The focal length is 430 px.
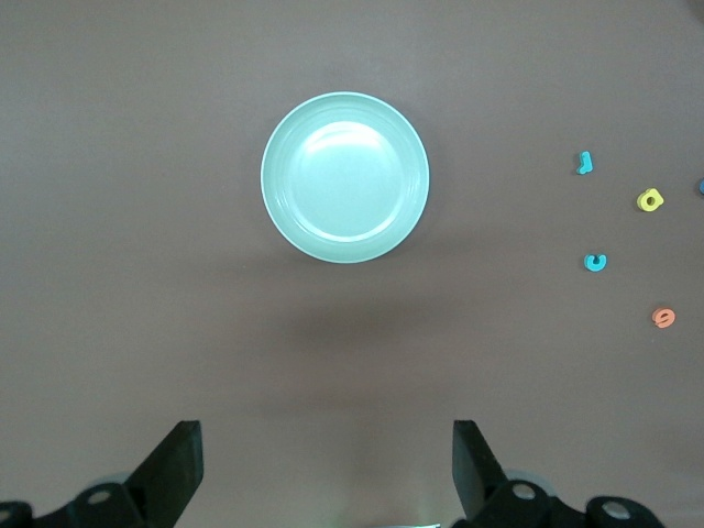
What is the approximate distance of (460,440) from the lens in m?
0.141

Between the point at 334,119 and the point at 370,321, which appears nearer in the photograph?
the point at 334,119

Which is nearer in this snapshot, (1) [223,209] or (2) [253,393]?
(1) [223,209]

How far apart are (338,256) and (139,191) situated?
0.259 metres

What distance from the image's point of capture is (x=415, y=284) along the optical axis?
1.820 ft

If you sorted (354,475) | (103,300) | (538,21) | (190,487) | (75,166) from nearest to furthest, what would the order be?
(190,487) < (538,21) < (75,166) < (103,300) < (354,475)

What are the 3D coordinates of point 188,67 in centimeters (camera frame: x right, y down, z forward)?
(-19.3, -23.3, 49.0)

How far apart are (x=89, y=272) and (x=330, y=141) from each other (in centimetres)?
35.4

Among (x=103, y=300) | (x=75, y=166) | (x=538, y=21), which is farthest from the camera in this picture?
(x=103, y=300)

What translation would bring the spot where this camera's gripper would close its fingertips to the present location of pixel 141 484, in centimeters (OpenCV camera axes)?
(-4.7, -0.4, -5.1)

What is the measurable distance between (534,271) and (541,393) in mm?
179

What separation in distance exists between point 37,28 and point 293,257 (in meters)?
0.386

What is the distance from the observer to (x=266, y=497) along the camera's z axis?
0.634 m

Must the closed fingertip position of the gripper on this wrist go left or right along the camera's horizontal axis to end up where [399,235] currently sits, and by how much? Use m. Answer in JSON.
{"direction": "right", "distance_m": 0.064}

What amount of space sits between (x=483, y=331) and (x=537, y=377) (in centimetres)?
10.6

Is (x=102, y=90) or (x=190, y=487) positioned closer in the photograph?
(x=190, y=487)

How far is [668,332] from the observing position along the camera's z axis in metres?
0.574

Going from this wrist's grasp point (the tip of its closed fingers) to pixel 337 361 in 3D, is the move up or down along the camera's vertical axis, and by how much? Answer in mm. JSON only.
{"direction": "down", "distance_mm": 63}

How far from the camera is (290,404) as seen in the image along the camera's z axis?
59.5 cm

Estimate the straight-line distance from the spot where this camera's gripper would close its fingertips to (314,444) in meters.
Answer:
0.488

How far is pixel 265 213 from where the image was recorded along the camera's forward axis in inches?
20.94

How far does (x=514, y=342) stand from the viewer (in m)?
0.575

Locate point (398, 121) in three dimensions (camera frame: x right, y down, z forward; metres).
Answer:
(0.049, -0.168, 0.486)

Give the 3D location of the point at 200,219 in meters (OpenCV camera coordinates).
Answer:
(-0.194, -0.062, 0.533)

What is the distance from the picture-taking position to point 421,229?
0.538m

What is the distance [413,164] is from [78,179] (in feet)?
1.342

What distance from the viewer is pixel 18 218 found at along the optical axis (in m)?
0.531
